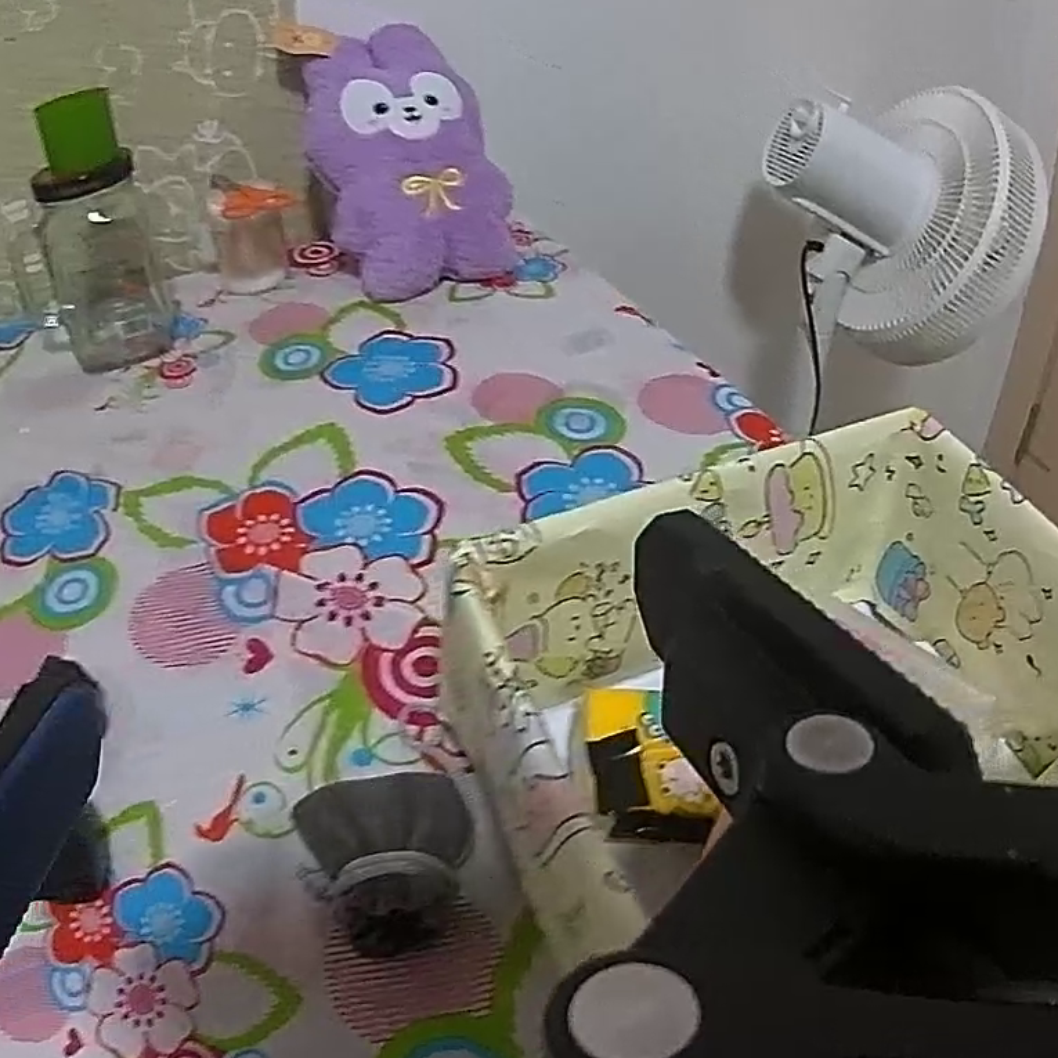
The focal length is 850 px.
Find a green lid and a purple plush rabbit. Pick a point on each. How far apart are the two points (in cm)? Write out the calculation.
Green lid: pixel (79, 141), depth ≈ 48.6 cm
Purple plush rabbit: pixel (394, 123), depth ≈ 58.7 cm
Difference in the image plane ≈ 20.1 cm
Depth difference = 58.7 − 48.6 = 10.1 cm
Straight-line distance = √(difference in the image plane² + depth difference²) = √(20.1² + 10.1²) = 22.5 cm
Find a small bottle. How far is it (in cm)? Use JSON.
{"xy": [118, 310], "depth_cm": 53.8}
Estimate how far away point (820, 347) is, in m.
0.796
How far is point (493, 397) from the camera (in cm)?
49.8
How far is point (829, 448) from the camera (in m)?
0.284
